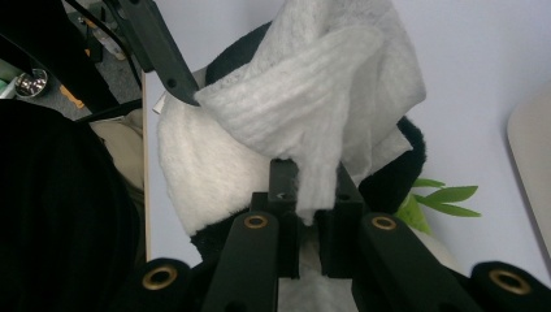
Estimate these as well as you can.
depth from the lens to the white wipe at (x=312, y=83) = 81 mm
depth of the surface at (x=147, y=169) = 261 mm
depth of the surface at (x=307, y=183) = 82 mm
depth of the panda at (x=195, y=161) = 122 mm
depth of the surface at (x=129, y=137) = 366 mm
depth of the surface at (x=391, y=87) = 89 mm
